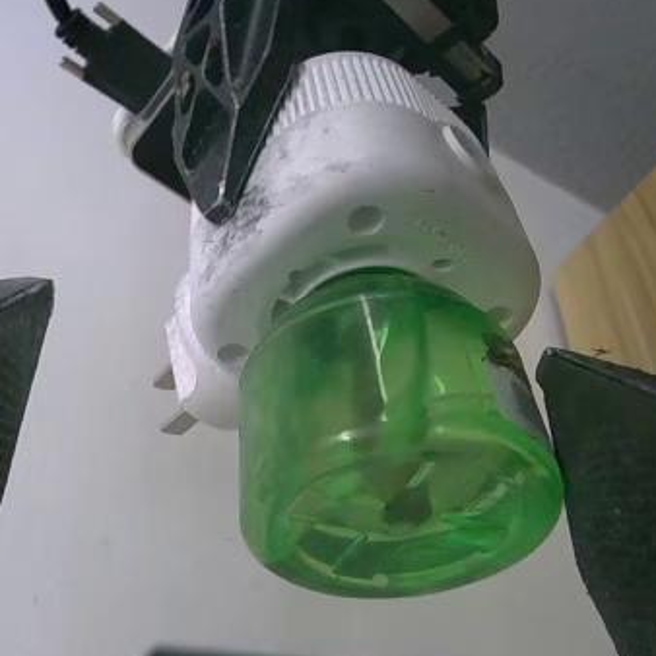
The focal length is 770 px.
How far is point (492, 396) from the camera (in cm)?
9.7
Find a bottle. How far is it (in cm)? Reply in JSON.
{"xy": [396, 464], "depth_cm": 9.4}
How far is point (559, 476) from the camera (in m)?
0.096
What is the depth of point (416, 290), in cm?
10.7
